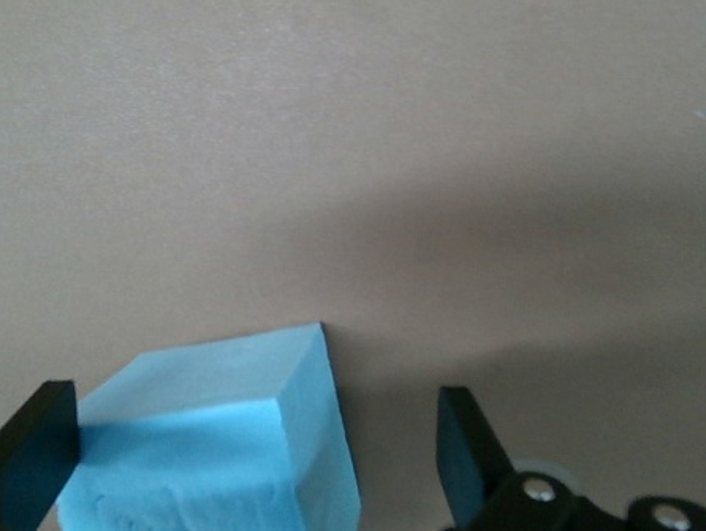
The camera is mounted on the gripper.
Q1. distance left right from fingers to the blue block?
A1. For the fingers to line up with the blue block, the hand should shift 0.9cm left.

